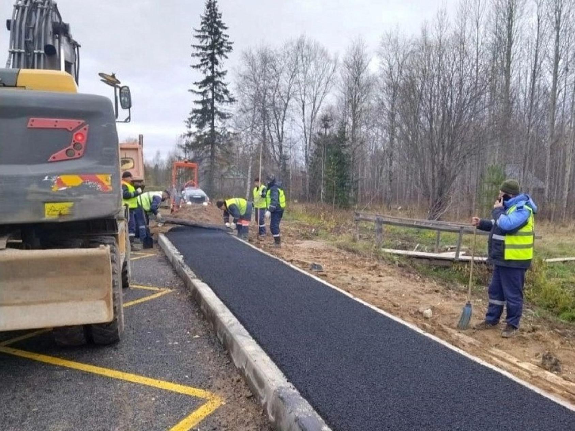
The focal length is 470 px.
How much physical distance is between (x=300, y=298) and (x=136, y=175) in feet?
23.3

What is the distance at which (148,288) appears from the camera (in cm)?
710

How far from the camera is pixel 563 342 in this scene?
6086 millimetres

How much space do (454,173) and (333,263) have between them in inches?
387

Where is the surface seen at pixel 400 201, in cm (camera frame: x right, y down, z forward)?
(977, -119, 4059)

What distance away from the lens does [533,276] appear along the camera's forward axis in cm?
916

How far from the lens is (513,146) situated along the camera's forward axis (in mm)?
28422

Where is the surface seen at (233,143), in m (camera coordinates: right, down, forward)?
(-4.33, -5.74, 37.41)

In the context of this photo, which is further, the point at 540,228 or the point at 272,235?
the point at 540,228

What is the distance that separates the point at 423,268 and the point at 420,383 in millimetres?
7187

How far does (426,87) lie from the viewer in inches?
727

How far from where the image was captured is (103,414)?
3350 mm

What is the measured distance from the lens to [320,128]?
4100 centimetres

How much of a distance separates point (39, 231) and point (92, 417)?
1719 mm

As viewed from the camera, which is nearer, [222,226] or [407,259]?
[407,259]

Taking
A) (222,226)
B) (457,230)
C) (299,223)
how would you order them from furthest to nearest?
(299,223)
(222,226)
(457,230)

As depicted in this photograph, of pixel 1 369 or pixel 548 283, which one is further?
pixel 548 283

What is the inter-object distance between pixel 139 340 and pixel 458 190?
21.1 metres

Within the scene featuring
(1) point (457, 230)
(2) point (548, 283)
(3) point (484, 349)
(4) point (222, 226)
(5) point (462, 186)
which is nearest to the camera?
(3) point (484, 349)

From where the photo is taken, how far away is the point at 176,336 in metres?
4.99

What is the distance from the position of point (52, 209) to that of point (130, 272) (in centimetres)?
383

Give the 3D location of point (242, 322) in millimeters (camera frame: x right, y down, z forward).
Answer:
(-478, 1129, 4930)

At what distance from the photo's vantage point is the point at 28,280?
352 centimetres
